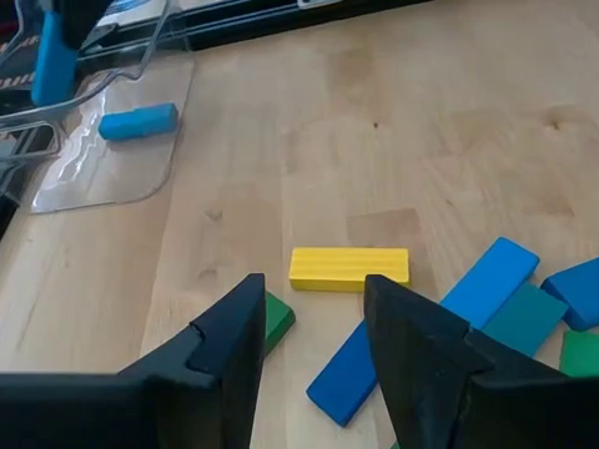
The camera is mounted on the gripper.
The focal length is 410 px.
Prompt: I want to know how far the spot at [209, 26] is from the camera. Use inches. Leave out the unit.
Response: 18.7

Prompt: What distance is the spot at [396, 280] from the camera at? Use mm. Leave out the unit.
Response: 239

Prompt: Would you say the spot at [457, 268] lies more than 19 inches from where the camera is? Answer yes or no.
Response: No.

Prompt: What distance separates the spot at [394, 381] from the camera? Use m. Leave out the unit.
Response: 0.087

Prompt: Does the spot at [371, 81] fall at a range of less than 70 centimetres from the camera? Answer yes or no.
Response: Yes.

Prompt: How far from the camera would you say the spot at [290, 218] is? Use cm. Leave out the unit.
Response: 29.7

